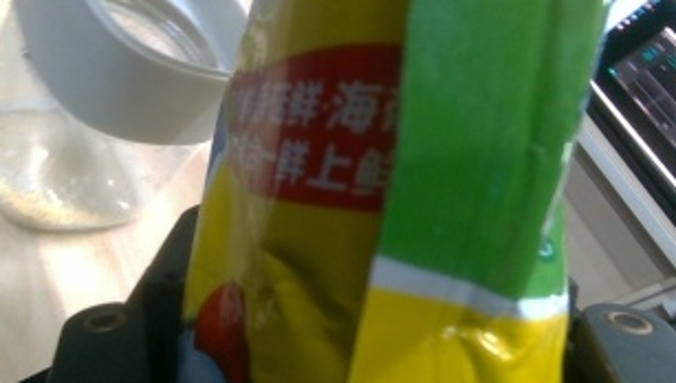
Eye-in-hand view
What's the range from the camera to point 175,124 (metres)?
0.16 metres
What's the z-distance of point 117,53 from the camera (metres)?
0.13 metres
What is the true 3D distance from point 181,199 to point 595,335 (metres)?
0.22 metres
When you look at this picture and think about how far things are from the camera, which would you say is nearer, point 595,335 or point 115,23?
Point 595,335
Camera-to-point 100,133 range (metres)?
0.15 metres
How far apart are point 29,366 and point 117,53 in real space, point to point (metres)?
0.12 metres
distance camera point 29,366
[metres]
0.16 metres
